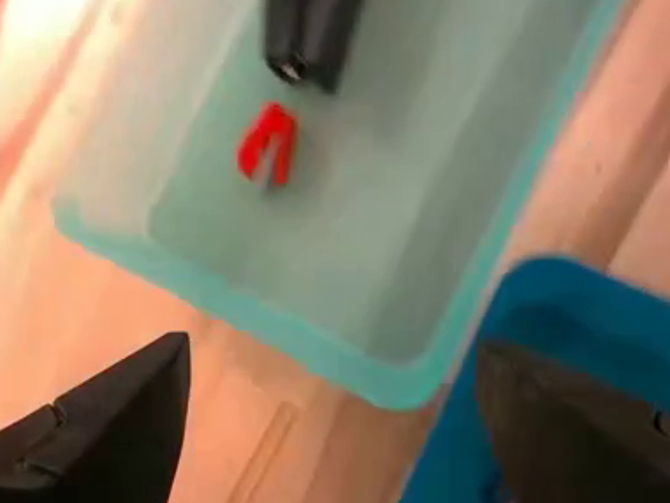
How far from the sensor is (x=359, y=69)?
11.90 inches

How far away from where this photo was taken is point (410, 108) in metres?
0.29

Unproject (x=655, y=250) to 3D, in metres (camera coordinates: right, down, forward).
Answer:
(0.142, 0.000, 0.267)

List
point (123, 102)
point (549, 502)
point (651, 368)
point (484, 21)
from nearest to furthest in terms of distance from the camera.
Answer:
1. point (549, 502)
2. point (651, 368)
3. point (484, 21)
4. point (123, 102)

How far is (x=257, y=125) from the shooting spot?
11.35 inches

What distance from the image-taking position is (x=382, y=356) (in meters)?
0.28

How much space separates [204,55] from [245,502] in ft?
0.80

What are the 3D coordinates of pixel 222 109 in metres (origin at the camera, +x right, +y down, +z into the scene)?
(-0.063, -0.078, 0.313)

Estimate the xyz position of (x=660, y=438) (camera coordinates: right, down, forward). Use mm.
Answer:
(38, 22, 70)

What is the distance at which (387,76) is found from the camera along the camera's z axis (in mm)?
299

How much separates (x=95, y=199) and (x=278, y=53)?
0.14m

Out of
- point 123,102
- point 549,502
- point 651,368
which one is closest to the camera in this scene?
point 549,502

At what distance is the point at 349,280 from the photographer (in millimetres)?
289

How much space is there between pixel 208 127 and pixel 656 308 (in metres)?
0.23

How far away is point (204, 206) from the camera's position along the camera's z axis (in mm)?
308

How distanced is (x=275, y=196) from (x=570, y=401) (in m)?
0.24

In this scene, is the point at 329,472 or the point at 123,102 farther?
the point at 123,102

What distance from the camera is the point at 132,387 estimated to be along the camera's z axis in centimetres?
7.7

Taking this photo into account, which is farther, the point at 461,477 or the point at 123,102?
the point at 123,102

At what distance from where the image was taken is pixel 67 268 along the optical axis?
0.32 m

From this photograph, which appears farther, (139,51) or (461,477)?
(139,51)

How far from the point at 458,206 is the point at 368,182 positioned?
0.05m

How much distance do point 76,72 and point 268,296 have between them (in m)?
0.18
